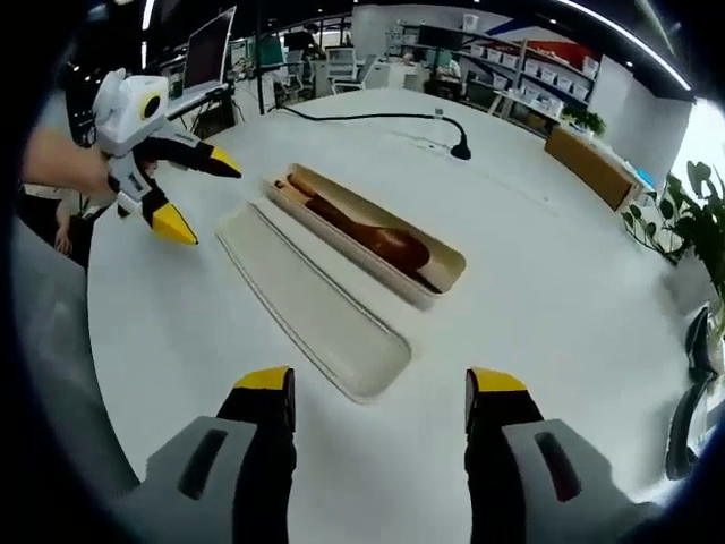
(1) How far away does the white table at (545, 261) sit from the point where this was shot?
1) 22.6cm
2) 40.0cm
Solution: 1) 22.6cm
(2) What's the distance from my viewpoint to the cutlery case at (367, 236)?
1) 10.7cm
2) 19.9cm
Solution: 2) 19.9cm
(3) How far into the scene is the spot at (503, 94), counting from the camera?
1) 283.9cm
2) 201.0cm
Solution: 2) 201.0cm
